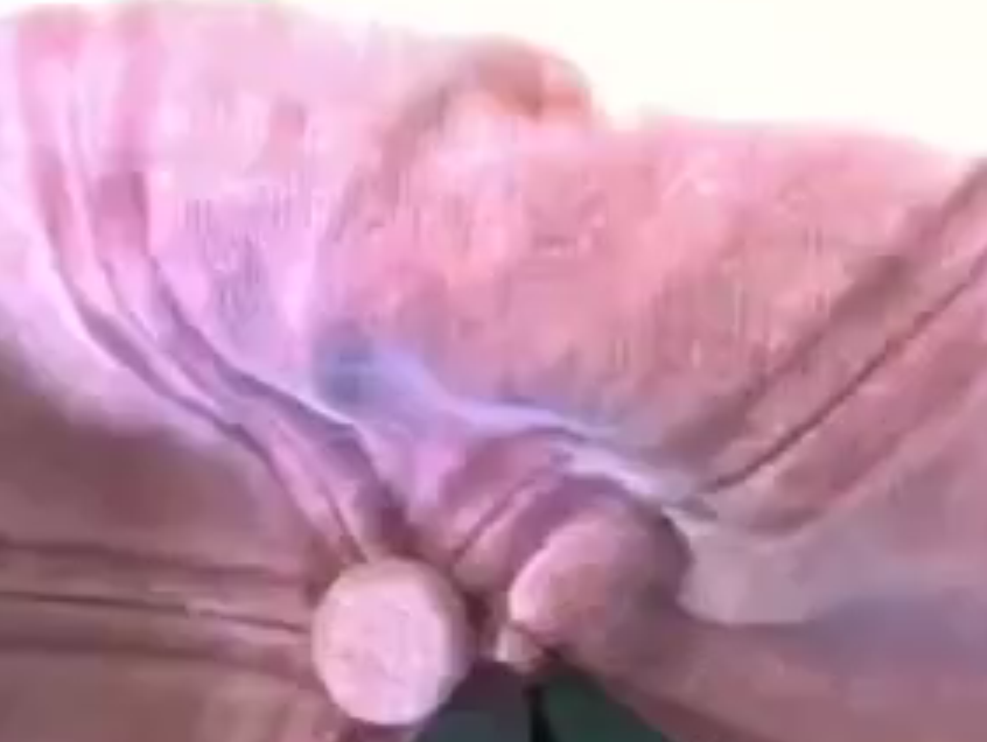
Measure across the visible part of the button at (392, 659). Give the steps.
Physical span ≈ 1.7 cm
Opposite edges: (392, 561), (392, 722)
Span in pixels = 722 - 561 = 161 px
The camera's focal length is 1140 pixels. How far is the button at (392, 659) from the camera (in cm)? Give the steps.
Depth = focal length · physical span / span in pixels = 1140 · 1.7 / 161 = 12.0 cm
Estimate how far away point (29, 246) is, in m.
0.125
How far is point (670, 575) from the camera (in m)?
0.120
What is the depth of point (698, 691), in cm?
12.0
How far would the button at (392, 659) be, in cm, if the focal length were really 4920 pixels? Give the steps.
Depth = focal length · physical span / span in pixels = 4920 · 1.7 / 161 = 52.0 cm
